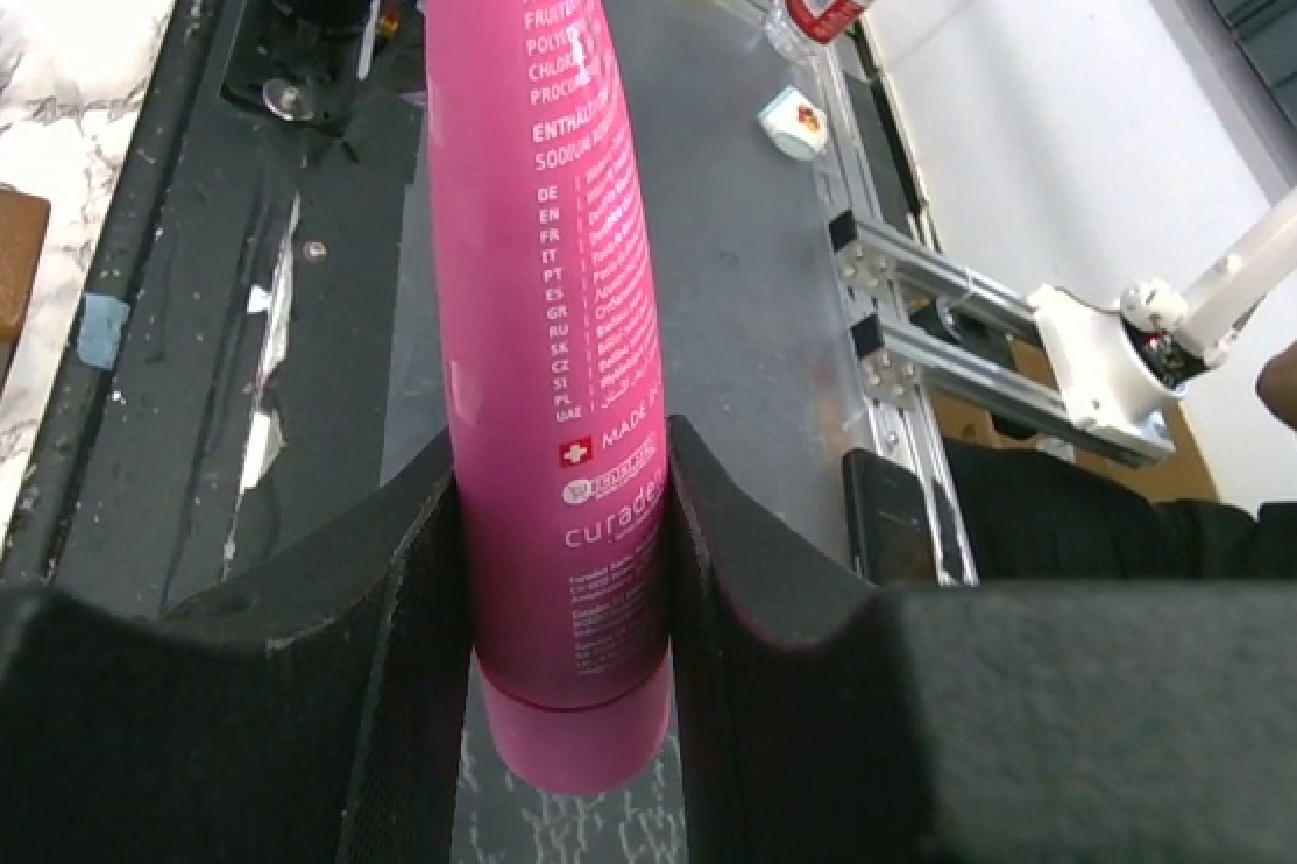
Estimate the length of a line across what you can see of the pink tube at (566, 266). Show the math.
Actual size ~ 2.3 cm
Endpoints: (439, 277), (648, 260)
Size in the image = sqrt((648 - 439)**2 + (277 - 260)**2) = 210 px
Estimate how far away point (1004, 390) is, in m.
0.787
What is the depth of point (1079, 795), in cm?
3.0
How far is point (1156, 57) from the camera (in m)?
2.266
